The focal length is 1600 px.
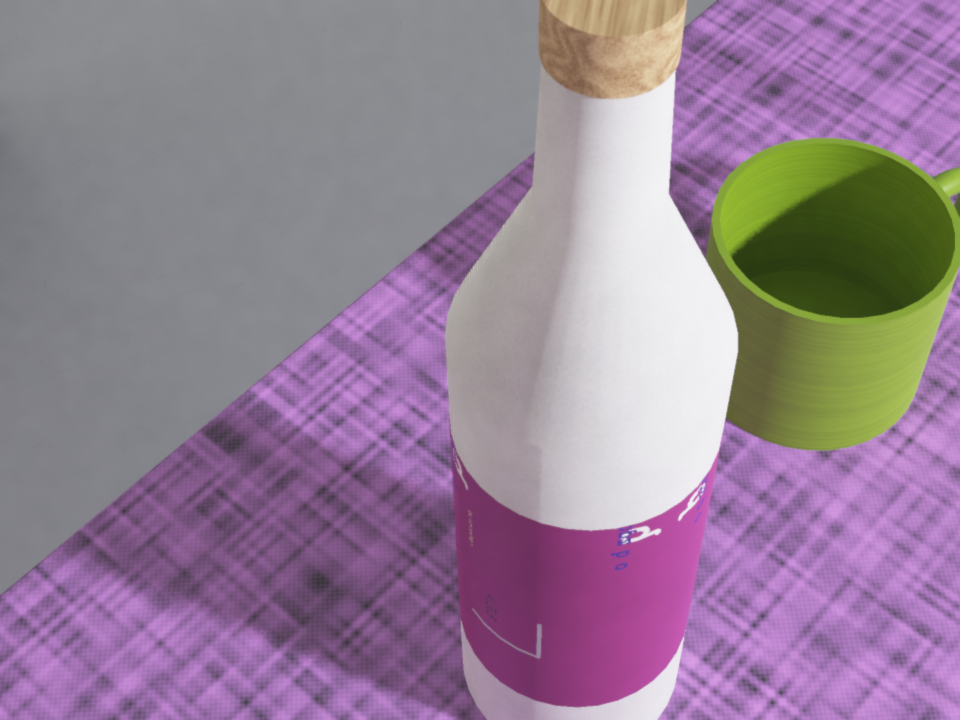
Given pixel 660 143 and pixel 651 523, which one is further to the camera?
pixel 651 523

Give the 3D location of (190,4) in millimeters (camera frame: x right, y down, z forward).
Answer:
(-373, -458, 2067)

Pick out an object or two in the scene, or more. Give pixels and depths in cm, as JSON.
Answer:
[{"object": "mug", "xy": [832, 262], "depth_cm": 65.7}]

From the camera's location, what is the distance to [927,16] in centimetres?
76.3

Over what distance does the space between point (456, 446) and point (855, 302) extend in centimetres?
27.4

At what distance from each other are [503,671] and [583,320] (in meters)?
0.172

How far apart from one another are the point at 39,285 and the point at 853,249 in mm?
1312

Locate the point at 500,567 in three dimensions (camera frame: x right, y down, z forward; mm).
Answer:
(6, 59, 457)

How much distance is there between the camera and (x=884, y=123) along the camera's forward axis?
0.721 meters

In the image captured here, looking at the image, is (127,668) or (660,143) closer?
(660,143)

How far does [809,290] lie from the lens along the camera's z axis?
658 mm

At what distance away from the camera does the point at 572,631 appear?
47.0 centimetres

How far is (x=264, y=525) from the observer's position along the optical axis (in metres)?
0.600

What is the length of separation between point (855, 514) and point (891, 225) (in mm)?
114

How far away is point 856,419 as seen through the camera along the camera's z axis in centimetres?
60.2

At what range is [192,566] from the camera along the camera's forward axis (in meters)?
0.590

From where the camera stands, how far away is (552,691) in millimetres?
504

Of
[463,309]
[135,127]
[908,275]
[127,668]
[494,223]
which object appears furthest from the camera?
[135,127]
